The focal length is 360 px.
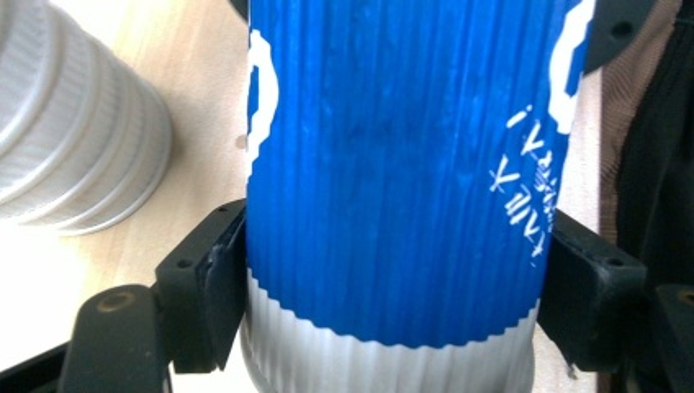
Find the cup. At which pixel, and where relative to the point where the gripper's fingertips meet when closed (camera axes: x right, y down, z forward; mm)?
(393,164), offset (-3, -12, -66)

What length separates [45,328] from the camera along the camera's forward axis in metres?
0.141

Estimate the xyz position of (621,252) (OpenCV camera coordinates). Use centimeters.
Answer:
(5.1, 1.1, 6.6)

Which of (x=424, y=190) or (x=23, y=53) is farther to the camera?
(x=23, y=53)

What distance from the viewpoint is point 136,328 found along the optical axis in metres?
0.055

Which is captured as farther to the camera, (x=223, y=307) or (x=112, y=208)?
(x=112, y=208)

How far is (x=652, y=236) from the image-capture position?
0.591 feet

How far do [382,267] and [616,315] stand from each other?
0.151 feet

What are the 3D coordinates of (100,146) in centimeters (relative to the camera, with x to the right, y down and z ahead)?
(-8.4, -1.7, 11.9)

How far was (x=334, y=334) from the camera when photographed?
0.056 metres

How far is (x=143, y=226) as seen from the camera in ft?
0.489

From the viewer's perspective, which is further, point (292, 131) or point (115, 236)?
point (115, 236)

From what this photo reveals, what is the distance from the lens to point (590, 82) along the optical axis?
0.514 feet

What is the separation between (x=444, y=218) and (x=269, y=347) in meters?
0.040

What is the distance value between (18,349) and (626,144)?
31.5 cm

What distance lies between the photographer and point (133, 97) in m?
0.134

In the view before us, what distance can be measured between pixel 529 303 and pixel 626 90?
0.748 ft

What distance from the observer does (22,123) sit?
0.304ft
